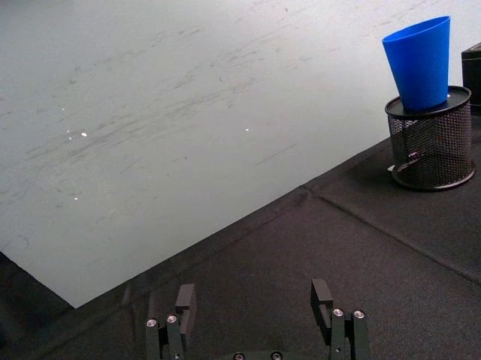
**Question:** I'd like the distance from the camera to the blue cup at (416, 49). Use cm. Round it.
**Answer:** about 29cm

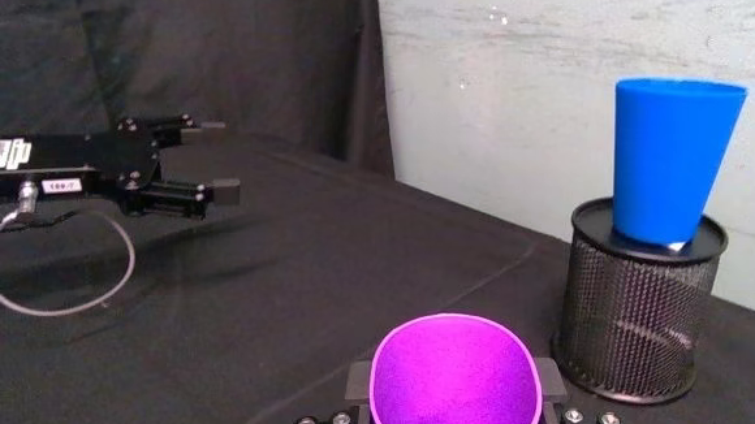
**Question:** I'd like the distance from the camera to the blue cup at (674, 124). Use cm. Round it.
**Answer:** about 25cm

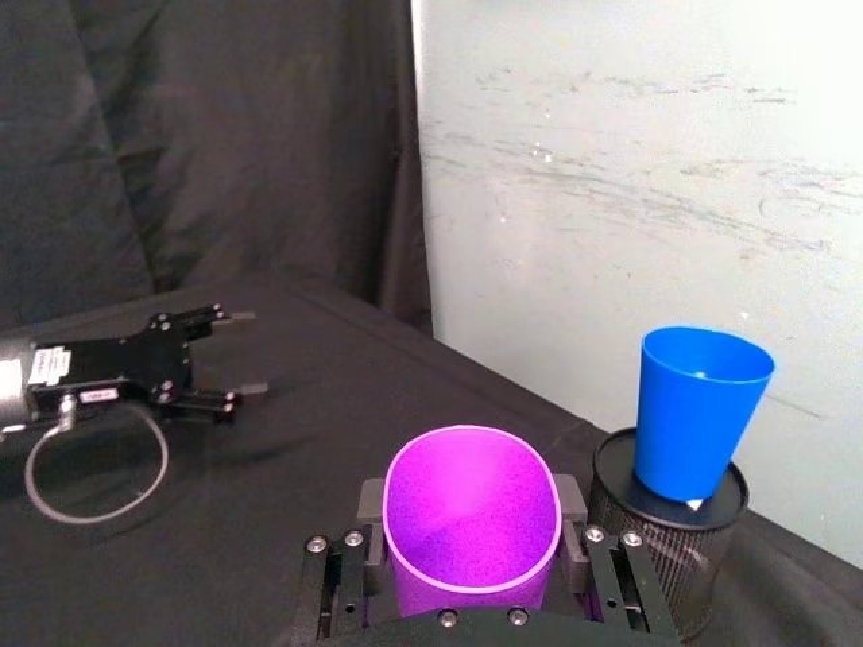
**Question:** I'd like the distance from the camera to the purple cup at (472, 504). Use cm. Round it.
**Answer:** about 17cm

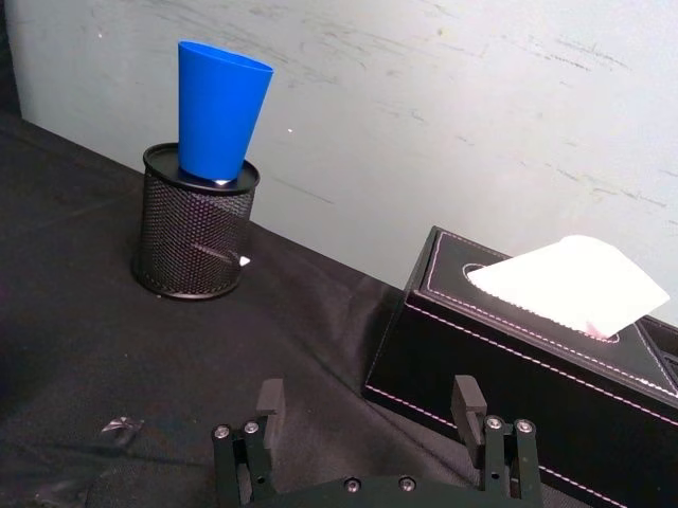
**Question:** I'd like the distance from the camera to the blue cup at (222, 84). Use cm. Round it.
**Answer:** about 26cm

